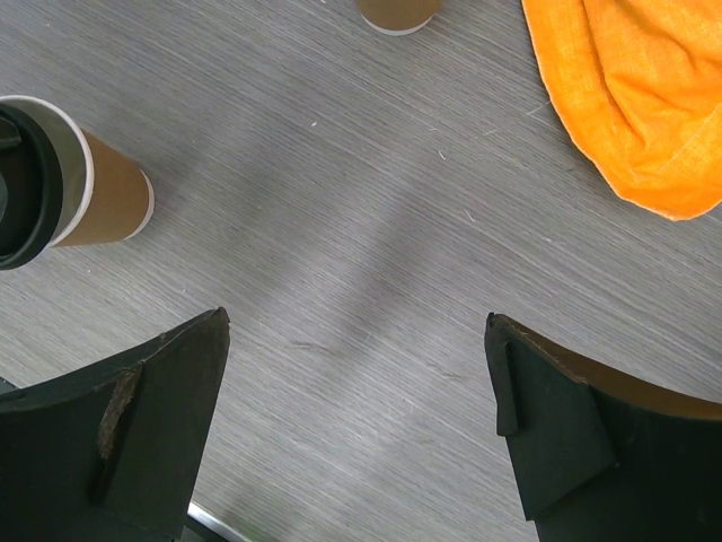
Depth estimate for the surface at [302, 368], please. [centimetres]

32.6 cm

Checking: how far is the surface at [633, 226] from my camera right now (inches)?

12.3 in

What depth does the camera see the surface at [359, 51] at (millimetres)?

323 mm

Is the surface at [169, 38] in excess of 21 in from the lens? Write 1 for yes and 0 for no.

0

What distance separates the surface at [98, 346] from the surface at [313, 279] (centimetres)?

17.3 cm

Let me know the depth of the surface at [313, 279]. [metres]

0.325 m

